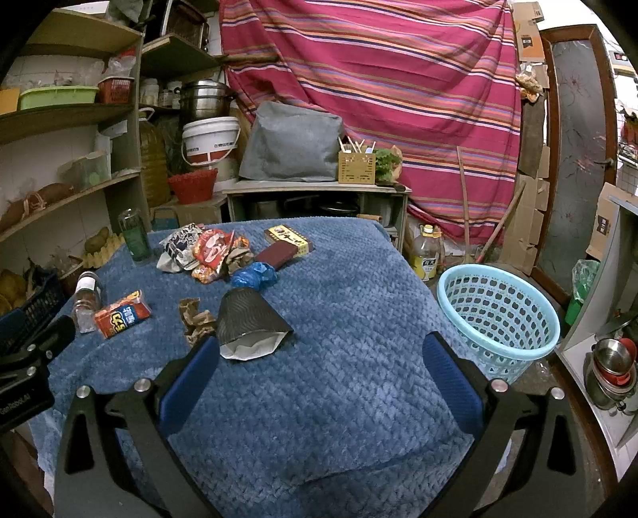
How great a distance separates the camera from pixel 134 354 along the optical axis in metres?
0.24

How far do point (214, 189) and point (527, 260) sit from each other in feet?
6.80

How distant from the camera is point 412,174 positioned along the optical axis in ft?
4.29

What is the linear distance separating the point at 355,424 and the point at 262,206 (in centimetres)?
101.6

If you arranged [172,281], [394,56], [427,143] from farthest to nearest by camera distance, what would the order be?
[427,143] → [394,56] → [172,281]

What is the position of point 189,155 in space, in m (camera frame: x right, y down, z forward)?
(-0.651, -0.528, 1.019)

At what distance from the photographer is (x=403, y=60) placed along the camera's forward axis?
37.07 inches

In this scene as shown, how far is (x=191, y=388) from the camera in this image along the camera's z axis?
0.251ft

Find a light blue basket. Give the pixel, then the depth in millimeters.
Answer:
(498, 314), 428 millimeters

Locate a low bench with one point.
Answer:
[319,191]

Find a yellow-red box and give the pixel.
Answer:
[287, 238]

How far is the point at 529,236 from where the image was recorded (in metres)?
1.30

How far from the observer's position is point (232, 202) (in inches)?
38.29

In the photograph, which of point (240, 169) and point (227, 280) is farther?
point (240, 169)

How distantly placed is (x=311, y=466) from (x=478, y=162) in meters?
1.70

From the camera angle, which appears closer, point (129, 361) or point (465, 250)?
point (129, 361)

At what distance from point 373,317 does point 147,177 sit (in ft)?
3.57

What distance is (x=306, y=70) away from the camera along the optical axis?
1.02 m

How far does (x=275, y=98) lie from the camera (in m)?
1.08

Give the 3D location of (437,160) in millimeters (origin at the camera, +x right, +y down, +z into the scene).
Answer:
(705, -612, 1273)
